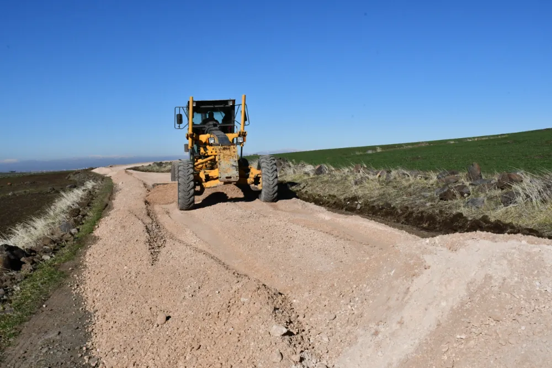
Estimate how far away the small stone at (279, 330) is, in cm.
484.4
